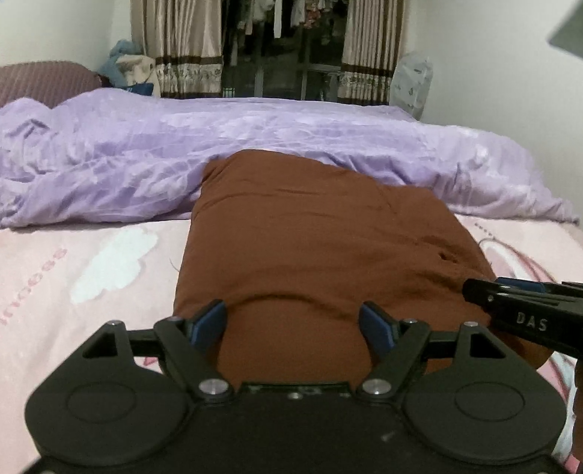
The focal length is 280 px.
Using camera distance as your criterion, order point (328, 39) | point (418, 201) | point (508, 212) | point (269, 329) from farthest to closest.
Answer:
point (328, 39) → point (508, 212) → point (418, 201) → point (269, 329)

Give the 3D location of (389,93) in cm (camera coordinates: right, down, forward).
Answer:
(87.6, -129.2, 214.3)

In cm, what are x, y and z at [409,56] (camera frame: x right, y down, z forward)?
(104.7, -162.8, 193.0)

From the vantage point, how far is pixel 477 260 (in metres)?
0.198

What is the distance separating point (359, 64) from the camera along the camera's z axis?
2013 millimetres

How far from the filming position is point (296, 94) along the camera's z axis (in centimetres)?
311.5

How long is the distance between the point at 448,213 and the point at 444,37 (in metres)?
2.318

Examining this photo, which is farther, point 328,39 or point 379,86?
point 328,39

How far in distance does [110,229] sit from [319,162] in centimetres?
31.2

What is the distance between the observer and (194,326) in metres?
0.101

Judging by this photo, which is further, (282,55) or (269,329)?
(282,55)

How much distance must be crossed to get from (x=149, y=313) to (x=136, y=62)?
2450mm

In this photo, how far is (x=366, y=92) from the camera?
2145mm

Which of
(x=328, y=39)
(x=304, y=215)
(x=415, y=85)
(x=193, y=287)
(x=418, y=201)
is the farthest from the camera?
(x=328, y=39)

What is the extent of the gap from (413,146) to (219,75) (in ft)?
6.502

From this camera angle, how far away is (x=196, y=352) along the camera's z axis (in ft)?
0.246

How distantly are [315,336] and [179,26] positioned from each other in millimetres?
2494

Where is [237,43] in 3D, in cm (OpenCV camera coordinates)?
(-63.2, -220.2, 255.0)

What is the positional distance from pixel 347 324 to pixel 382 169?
389mm

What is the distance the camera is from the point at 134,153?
0.495 meters

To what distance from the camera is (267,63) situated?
2.806 meters

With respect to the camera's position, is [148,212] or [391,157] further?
[391,157]

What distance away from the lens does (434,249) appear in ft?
0.658
